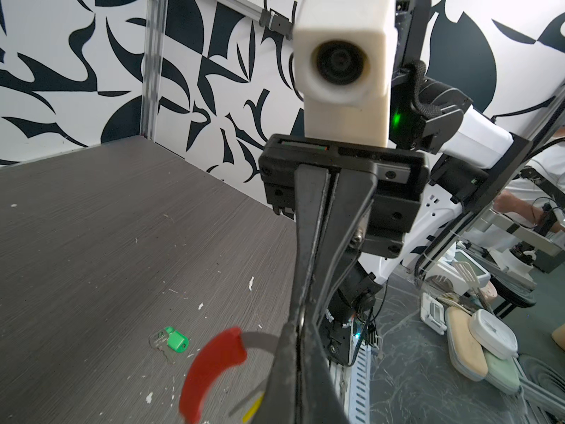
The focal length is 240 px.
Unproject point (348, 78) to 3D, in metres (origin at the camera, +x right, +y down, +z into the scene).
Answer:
(0.025, -0.047, 0.085)

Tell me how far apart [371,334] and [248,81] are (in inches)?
27.57

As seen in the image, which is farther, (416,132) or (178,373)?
(178,373)

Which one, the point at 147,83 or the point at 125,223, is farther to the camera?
the point at 147,83

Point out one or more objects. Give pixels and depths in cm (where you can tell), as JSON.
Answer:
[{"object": "red sleeve", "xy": [213, 366]}, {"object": "keyring", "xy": [261, 337]}, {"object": "green-tagged key", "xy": [169, 341], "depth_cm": 38.8}]

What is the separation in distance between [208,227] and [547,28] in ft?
2.797

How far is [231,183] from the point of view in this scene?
0.859 metres

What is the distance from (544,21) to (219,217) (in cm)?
83.7

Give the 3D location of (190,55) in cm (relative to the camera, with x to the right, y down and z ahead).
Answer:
(-27.3, -44.0, 71.3)

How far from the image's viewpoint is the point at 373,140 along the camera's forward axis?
133 mm

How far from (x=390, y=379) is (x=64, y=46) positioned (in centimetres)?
96.0

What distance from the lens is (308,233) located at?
4.52 inches

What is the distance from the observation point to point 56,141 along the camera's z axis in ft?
2.051

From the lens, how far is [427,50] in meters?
0.525

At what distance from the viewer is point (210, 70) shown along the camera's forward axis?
28.07 inches

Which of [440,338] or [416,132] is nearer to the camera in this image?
[416,132]

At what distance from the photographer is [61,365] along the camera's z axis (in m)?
0.330

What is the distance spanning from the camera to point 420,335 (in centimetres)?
57.4
